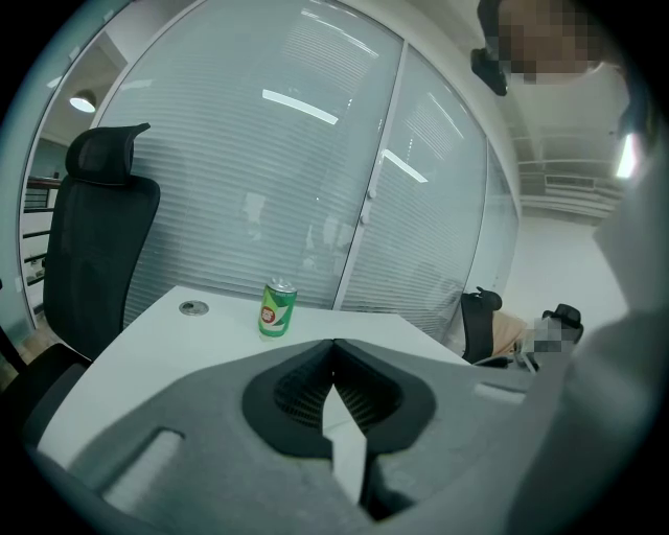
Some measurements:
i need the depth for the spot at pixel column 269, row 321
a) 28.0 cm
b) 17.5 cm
a
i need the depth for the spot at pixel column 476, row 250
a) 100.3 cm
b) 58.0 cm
a
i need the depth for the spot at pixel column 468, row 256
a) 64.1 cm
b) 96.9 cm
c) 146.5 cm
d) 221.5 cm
b
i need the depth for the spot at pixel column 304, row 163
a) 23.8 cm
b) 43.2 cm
b
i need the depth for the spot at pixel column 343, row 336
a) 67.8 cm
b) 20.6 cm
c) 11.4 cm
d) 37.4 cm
d
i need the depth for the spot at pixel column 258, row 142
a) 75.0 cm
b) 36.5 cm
b
